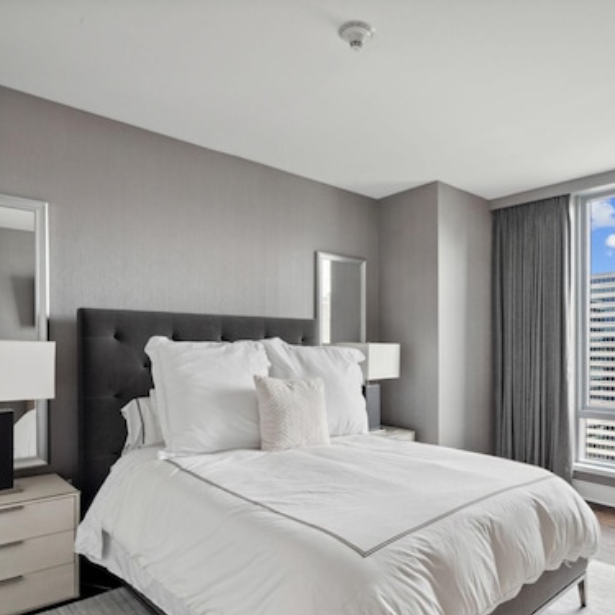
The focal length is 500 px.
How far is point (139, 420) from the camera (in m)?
2.77
